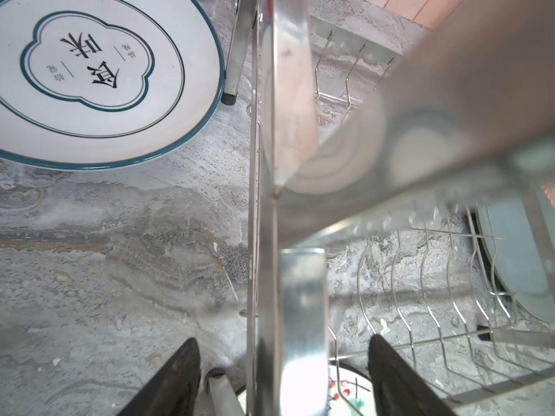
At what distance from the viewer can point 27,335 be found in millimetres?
139

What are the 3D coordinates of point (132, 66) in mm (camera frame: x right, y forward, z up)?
(-126, 209, 115)

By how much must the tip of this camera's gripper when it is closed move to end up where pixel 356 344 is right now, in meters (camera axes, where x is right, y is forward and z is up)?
(0.071, 0.117, -0.064)

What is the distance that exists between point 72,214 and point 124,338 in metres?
0.087

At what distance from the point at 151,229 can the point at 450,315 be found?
322 mm

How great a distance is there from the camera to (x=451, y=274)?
0.916 feet

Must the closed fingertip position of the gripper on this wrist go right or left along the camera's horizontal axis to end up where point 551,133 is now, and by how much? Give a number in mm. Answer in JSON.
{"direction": "right", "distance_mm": 44}

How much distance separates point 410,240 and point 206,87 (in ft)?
0.873

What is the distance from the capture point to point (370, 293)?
230mm

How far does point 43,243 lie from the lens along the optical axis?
154 mm

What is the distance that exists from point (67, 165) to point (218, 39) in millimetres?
158

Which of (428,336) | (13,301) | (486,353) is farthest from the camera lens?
(486,353)

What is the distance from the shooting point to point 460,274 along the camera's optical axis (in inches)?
11.18

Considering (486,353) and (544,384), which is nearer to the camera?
(486,353)

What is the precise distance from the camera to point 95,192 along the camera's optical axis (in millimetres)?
173

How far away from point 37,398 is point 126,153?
0.152 m

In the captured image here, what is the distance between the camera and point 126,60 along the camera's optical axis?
0.209m

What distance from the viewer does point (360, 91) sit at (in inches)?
12.24

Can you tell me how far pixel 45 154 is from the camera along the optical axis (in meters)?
0.168

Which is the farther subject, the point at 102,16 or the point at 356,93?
the point at 356,93

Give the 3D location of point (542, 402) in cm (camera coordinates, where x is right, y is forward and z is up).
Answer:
(33.2, 27.6, -22.7)

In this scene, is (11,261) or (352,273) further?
(352,273)

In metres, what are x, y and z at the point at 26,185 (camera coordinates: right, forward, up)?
(-0.167, 0.160, 0.014)

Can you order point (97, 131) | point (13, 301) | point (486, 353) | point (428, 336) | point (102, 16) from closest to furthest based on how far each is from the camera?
point (13, 301) < point (97, 131) < point (102, 16) < point (428, 336) < point (486, 353)

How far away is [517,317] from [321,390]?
1.287 ft

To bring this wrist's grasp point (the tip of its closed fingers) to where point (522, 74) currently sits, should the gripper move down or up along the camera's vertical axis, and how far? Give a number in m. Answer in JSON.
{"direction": "up", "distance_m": 0.076}

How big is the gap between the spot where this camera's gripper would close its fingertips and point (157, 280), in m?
0.117
